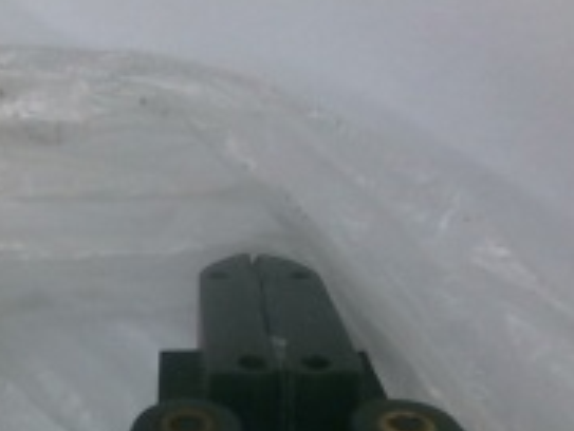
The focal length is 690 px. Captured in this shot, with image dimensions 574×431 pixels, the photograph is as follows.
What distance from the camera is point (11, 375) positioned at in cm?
15.0

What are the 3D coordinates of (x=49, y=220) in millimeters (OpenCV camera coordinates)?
(-57, 1, 160)

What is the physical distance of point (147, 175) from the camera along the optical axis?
16.0 cm

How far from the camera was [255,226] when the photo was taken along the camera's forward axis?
145 millimetres

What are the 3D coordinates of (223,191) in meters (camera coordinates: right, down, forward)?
(-0.014, -0.005, 0.152)

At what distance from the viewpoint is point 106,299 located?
0.497ft

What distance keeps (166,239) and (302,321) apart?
0.221 ft

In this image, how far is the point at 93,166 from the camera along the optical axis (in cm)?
16.2

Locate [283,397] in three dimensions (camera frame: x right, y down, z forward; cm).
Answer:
(-0.1, 2.1, 7.9)

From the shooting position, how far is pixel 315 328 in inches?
3.51

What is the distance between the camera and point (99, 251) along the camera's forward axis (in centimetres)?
15.6

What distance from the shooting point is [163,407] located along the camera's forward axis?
0.07m

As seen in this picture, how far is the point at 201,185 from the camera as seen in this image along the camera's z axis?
0.15m
